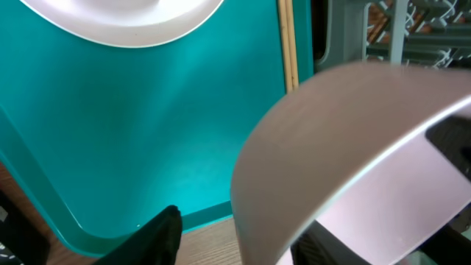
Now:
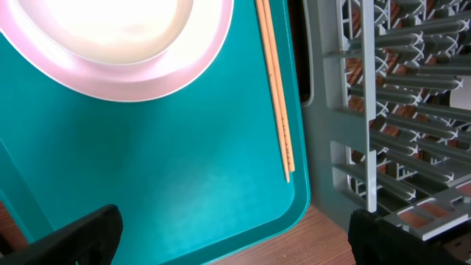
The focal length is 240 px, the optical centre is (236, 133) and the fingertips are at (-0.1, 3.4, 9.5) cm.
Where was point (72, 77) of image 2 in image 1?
[67, 18]
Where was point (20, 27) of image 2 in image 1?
out of view
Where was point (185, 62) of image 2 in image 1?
[188, 7]
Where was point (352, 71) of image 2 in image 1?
[372, 26]
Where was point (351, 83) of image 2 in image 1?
[370, 41]
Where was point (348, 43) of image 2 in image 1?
out of view
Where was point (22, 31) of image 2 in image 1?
out of view
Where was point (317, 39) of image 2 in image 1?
out of view
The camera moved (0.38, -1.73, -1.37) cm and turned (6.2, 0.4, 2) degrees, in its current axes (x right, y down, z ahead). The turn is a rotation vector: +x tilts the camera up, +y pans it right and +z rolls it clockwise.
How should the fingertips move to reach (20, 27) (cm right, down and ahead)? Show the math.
In image 1: out of view, so can't triangulate
Estimated depth: about 18.7 cm
Right of the camera: about -17.0 cm
Down from the camera: about -8.3 cm
From the fingertips = (right, down, depth) - fingertips = (-17.0, -8.3, 18.7) - (-0.1, 3.4, 9.5) = (-16.9, -11.7, 9.2) cm
If I closed now, would that point be between the fingertips? no
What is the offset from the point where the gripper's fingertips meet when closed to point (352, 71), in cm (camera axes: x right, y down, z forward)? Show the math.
In image 1: (372, 26)
Lens distortion: small
Corrected for the turn = (372, 26) rotated by (-6.2, -0.4, -2) degrees = (361, 52)
Shift in y = 52 - 71 = -19 px
Pixels from centre = 52 - 133 = -81 px
Depth = (focal length * move down - pixels from centre * move ahead) / shift = (240 * (-1.73) - (-81) * (-1.37)) / (-19) = (-415.2 - 110.97) / (-19) = -526.17 / (-19) = 27.7 cm
Right of the camera = (x - centre x) * depth / focal length = (352 - 236) * 27.7 / 240 = 13.4 cm
Down from the camera = (y - centre y) * depth / focal length = (71 - 133) * 27.7 / 240 = -7.2 cm
From the fingertips = (right, down, depth) - fingertips = (13.4, -7.2, 27.7) - (-0.1, 3.4, 9.5) = (13.5, -10.6, 18.2) cm
If I closed now, would that point be between the fingertips? no
